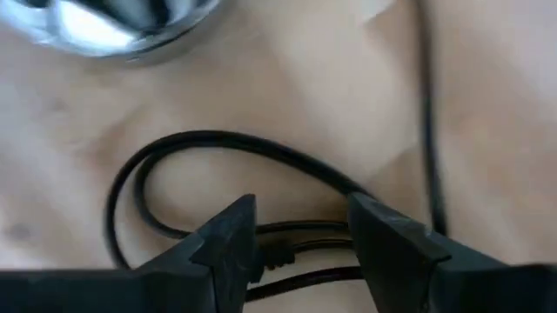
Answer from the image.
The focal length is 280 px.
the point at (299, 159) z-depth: 11.4 cm
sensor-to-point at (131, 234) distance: 11.5 cm
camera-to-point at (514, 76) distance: 11.6 cm
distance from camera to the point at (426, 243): 6.5 cm
